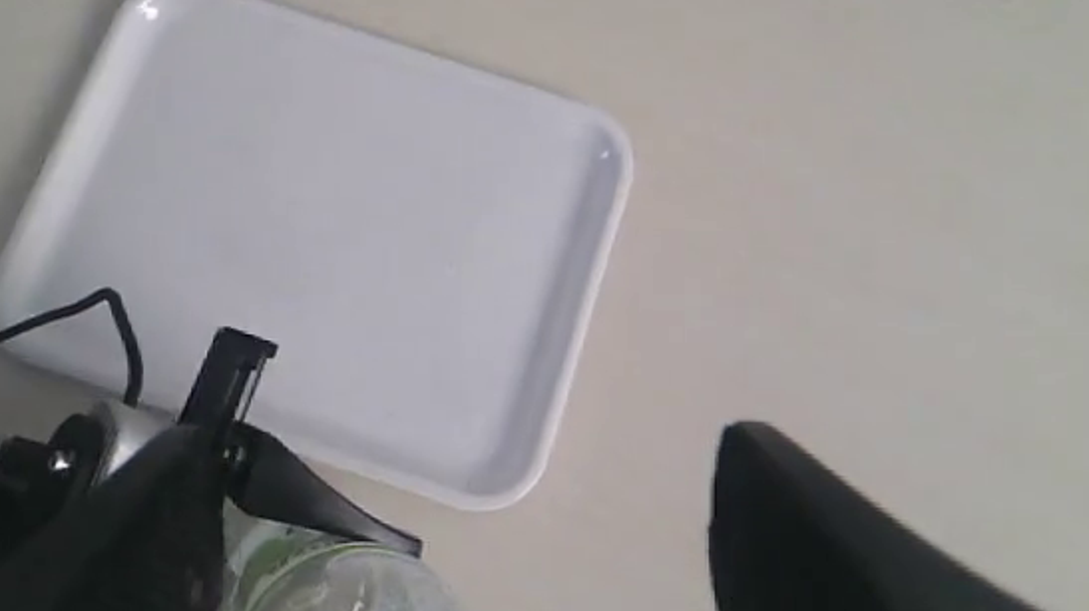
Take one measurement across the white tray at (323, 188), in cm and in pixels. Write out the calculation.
True size ≈ 26.1 cm
Edge pixels: (53, 150), (584, 326)
Size in pixels = √((584 - 53)² + (326 - 150)²) = 559 px
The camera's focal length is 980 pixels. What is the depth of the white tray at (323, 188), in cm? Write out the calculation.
Distance from the camera = focal length · true size / size in pixels = 980 · 26.1 / 559 = 45.8 cm
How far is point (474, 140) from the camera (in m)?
0.475
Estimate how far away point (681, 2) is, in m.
0.511
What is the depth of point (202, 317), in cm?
44.8
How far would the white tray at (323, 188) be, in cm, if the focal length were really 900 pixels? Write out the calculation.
Distance from the camera = focal length · true size / size in pixels = 900 · 26.1 / 559 = 42.0 cm
